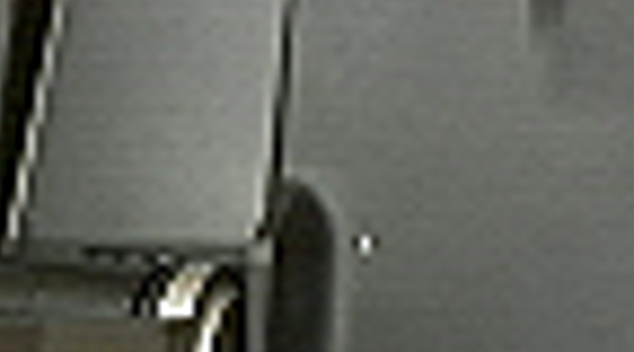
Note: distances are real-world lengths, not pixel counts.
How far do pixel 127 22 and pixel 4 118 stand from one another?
0.103 metres

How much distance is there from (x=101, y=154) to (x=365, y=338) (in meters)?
0.218

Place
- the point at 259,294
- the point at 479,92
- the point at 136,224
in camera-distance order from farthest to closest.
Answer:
the point at 136,224 > the point at 479,92 > the point at 259,294

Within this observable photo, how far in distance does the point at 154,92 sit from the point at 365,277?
196mm

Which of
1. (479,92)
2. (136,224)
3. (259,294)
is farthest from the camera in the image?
(136,224)

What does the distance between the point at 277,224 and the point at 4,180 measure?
0.200 m

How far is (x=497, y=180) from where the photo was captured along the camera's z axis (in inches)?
16.01

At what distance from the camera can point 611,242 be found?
389mm

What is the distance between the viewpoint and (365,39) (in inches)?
17.33

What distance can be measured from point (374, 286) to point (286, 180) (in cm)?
7.3

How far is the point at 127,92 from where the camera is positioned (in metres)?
0.512

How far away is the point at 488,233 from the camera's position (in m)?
0.400

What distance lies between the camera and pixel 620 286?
1.257ft

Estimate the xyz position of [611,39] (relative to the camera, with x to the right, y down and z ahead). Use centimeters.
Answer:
(13.7, -6.3, 41.3)

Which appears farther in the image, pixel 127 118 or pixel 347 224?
pixel 127 118

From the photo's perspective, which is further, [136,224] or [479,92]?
[136,224]

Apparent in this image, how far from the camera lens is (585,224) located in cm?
39.4

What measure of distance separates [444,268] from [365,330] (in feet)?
0.159

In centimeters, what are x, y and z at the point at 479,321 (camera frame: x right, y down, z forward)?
(7.6, 7.0, 38.8)

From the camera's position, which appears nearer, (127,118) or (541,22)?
(541,22)

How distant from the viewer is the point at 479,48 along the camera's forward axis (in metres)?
0.426

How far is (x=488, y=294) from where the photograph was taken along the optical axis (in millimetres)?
391

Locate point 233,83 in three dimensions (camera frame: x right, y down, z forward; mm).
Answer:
(-52, -56, 492)
